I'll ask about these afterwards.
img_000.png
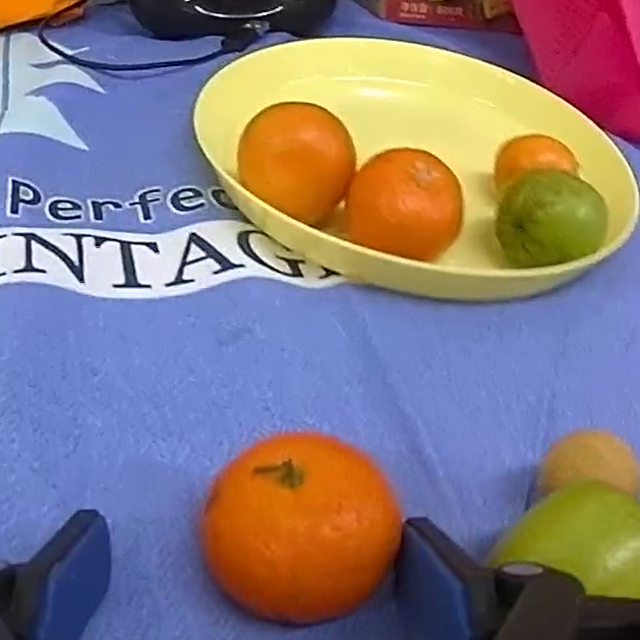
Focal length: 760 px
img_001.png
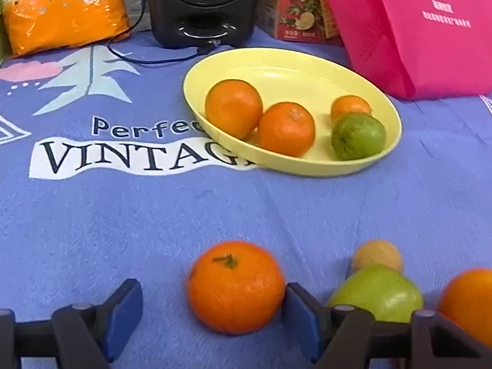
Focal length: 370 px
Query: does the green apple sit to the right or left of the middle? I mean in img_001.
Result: right
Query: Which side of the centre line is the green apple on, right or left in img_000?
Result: right
